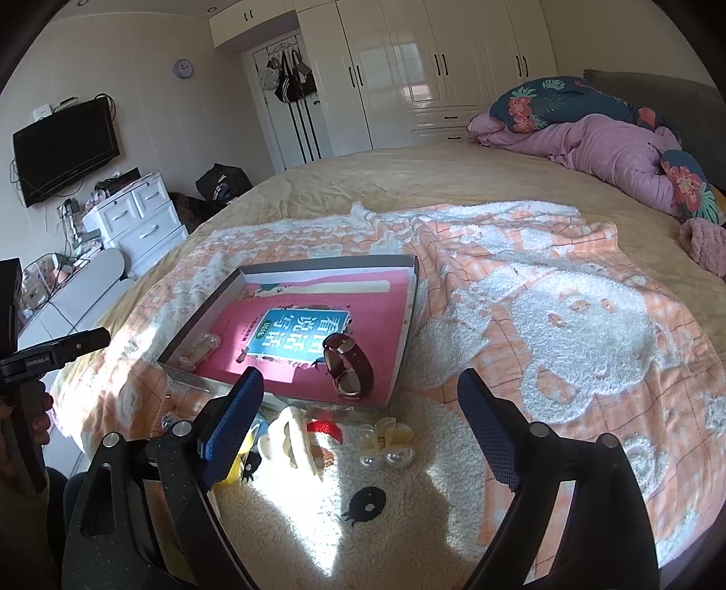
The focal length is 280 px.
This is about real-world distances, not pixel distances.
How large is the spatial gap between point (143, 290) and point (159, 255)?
103.4 centimetres

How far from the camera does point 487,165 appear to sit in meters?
0.880

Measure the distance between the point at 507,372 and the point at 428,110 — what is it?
264.1cm

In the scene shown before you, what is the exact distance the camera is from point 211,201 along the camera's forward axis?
1947 mm

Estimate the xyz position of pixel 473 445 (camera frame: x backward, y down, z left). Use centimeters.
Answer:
(-17.9, 11.3, -8.7)

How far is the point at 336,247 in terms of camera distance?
1.669ft

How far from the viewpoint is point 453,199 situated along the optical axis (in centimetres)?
59.5

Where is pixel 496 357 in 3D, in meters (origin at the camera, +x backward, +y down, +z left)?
(-0.237, 0.056, -0.129)

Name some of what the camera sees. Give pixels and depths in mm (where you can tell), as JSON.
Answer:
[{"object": "red ribbon", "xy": [325, 427], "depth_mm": 232}, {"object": "pearl clip", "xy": [386, 446], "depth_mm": 185}, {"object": "pink quilt", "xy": [603, 150]}, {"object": "watch", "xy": [349, 368]}, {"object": "box", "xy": [317, 262], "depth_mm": 412}, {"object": "peach blanket", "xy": [566, 317], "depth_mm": 259}]

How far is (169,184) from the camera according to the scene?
1.684m

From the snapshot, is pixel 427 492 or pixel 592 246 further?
pixel 592 246

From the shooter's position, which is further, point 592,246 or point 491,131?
point 491,131

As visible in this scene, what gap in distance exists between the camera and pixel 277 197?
0.989m

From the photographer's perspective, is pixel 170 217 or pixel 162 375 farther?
pixel 170 217

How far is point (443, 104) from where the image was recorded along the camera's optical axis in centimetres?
201.4

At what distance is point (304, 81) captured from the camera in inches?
95.49

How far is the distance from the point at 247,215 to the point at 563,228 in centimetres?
90.3

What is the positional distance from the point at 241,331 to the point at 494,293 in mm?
339
